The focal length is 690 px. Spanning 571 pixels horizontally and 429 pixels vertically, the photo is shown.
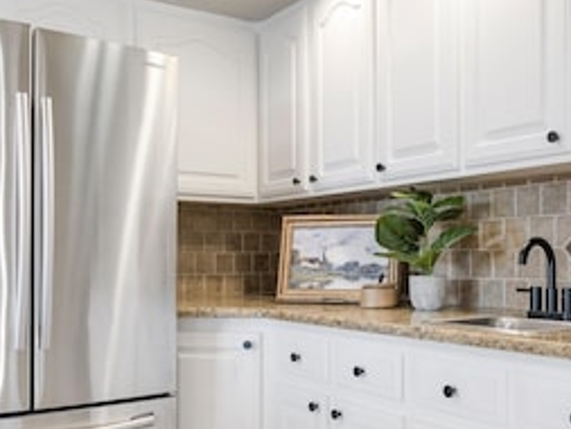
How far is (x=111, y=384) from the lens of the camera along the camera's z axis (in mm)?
2154

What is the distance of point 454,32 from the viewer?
82.4 inches

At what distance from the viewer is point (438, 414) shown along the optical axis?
66.6 inches

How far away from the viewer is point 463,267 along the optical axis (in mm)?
2477

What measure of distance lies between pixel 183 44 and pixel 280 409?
157 centimetres

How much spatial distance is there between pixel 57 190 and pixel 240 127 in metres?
1.16

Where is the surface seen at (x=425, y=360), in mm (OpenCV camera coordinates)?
(362, 377, 1740)

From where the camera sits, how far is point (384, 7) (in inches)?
94.1

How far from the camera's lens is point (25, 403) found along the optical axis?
2.01 meters

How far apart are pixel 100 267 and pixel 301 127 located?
1069 millimetres

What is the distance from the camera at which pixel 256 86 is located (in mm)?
3148

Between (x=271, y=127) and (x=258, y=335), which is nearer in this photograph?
(x=258, y=335)

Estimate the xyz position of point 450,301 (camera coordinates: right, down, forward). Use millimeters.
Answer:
(609, 322, 2491)

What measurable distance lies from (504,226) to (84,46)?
4.85 ft

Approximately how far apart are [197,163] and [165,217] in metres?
0.73

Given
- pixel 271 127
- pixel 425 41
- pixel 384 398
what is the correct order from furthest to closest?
pixel 271 127
pixel 425 41
pixel 384 398

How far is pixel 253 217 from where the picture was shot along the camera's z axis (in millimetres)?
3418

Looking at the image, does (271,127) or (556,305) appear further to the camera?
(271,127)

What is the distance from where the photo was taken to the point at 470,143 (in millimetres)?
2038

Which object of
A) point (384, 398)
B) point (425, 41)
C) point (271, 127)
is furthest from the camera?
point (271, 127)

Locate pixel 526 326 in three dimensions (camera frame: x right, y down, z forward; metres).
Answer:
(0.72, 0.34, 2.01)

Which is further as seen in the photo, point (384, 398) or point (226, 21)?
point (226, 21)

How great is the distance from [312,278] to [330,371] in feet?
2.40
